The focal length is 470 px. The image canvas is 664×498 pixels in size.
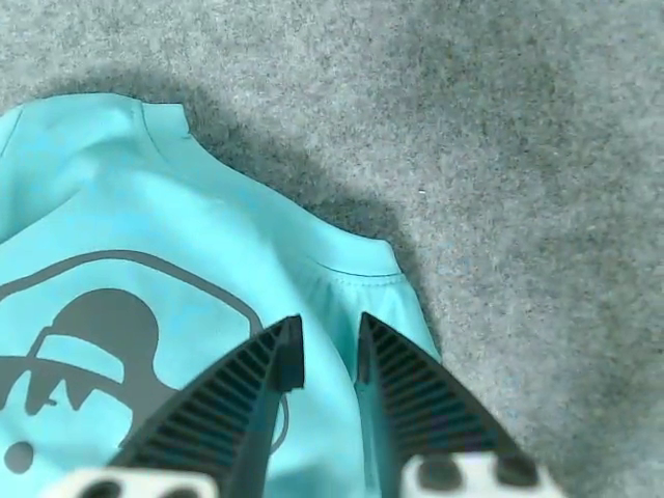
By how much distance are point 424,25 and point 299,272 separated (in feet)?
0.440

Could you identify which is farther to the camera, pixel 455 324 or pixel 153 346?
pixel 455 324

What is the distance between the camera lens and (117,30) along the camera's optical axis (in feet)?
0.795

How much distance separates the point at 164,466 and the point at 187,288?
0.347 ft

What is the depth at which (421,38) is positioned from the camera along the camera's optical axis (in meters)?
0.227

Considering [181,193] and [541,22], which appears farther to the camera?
[541,22]

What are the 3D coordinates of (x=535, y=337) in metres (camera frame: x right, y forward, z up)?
(0.106, 0.243, -0.045)

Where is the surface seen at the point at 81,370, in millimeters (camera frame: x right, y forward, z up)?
(-86, 163, -42)

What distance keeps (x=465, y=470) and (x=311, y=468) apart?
13.9cm

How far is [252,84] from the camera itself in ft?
0.780

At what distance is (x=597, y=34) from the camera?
21.8 centimetres

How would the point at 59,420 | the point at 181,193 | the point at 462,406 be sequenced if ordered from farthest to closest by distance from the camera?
the point at 181,193 > the point at 59,420 > the point at 462,406

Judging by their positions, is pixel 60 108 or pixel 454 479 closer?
pixel 454 479

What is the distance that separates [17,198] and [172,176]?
0.065 m

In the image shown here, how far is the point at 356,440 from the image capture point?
0.205m

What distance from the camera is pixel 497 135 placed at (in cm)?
22.9

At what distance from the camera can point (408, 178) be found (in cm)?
23.7

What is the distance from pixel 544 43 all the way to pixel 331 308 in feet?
0.522

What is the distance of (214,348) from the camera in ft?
0.578

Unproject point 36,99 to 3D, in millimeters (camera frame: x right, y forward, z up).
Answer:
(-158, 253, 82)

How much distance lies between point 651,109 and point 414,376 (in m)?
0.199

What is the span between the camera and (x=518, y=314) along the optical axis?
0.242 metres

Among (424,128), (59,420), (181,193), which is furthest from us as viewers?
(424,128)
